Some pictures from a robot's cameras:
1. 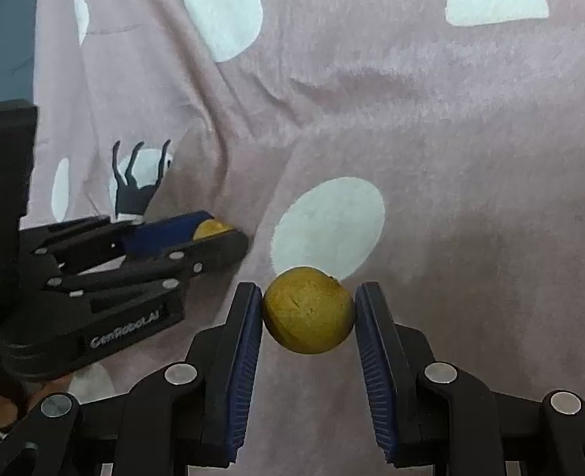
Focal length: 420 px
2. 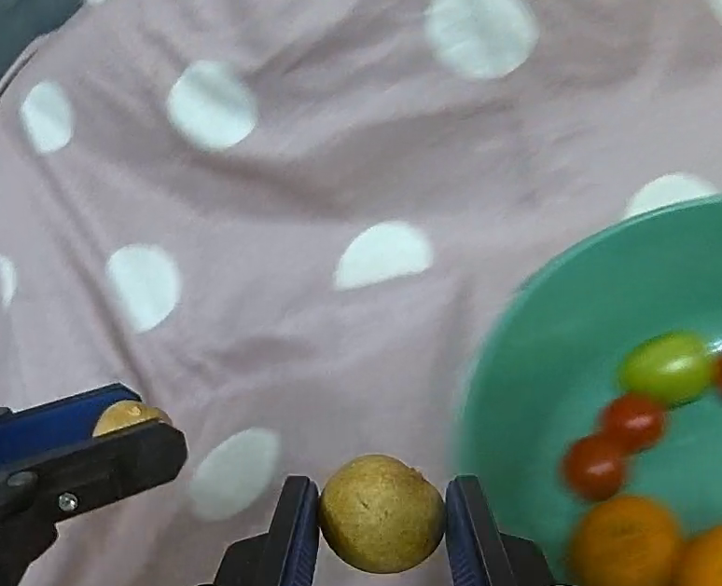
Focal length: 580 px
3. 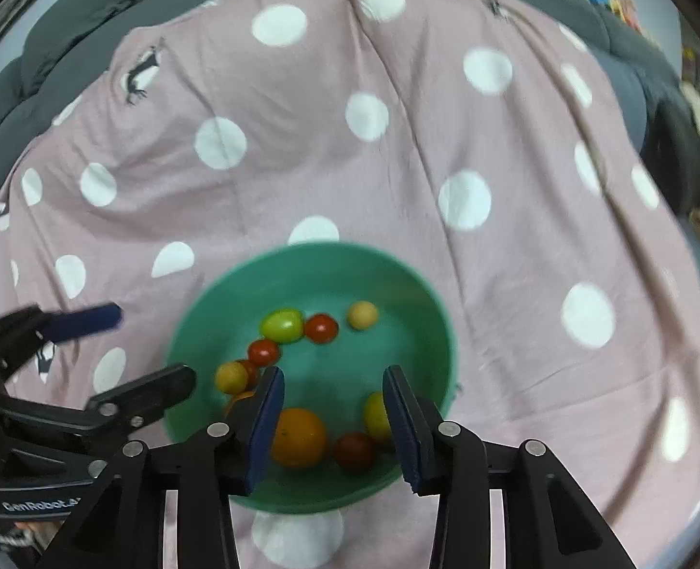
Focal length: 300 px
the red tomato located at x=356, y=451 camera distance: 0.18 m
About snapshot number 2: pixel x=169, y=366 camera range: 0.43 m
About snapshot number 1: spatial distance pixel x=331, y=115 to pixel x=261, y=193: 0.07 m
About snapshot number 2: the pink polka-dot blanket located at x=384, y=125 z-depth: 0.39 m
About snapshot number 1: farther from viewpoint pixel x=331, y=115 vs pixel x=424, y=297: pixel x=331, y=115
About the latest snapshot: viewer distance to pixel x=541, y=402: 0.21 m
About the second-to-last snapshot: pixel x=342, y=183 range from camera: 0.41 m
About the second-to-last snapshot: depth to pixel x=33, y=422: 0.15 m
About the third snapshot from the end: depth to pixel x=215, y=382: 0.08 m
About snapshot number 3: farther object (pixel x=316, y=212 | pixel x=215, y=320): pixel x=316, y=212
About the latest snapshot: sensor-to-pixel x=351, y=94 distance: 0.34 m
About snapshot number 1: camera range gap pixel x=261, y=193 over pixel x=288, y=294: 0.16 m
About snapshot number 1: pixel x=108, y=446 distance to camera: 0.07 m
